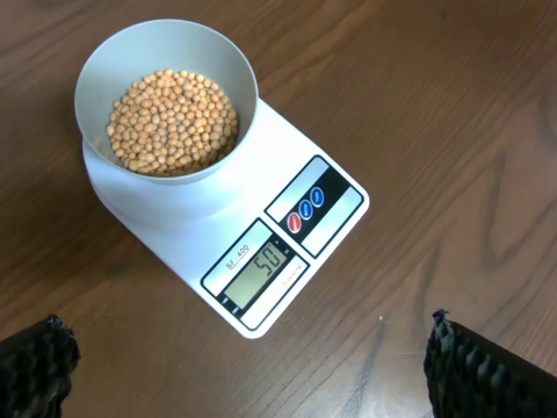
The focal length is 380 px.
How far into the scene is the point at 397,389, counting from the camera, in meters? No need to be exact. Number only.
0.29
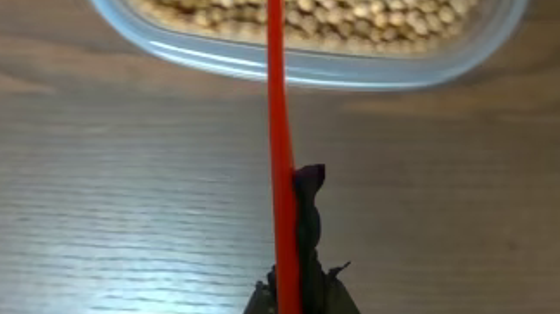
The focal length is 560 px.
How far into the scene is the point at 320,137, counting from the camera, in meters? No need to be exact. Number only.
0.27
